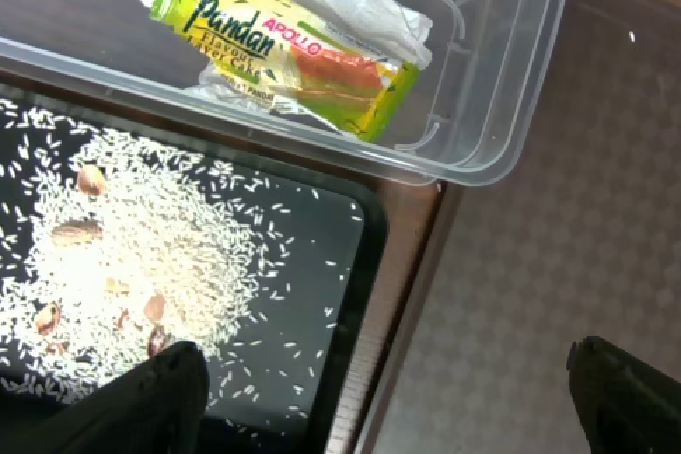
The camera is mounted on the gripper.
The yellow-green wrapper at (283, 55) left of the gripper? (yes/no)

Yes.

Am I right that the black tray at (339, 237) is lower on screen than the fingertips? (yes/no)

No.

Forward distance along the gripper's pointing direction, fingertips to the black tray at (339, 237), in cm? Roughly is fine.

18 cm.

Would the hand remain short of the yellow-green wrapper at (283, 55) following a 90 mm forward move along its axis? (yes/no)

Yes.

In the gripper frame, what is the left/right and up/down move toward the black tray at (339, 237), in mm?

Left by 28 mm, down by 75 mm.

